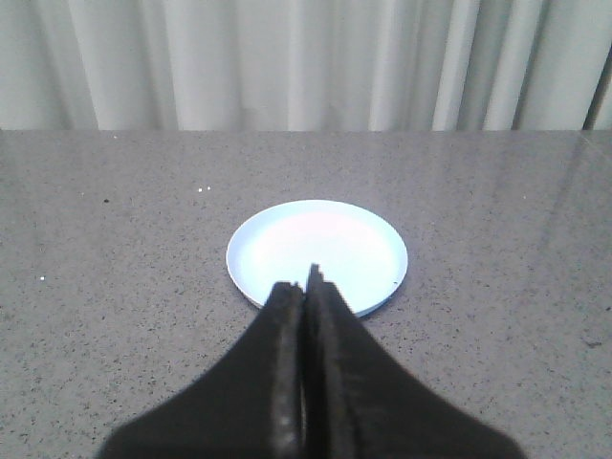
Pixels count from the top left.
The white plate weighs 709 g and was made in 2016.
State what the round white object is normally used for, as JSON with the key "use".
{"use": "serving or holding food"}
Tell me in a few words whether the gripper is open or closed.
It is closed.
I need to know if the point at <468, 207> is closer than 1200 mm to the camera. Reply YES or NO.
YES.
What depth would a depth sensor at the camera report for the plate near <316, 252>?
About 510 mm.
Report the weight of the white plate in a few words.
709 g
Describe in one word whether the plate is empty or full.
Empty
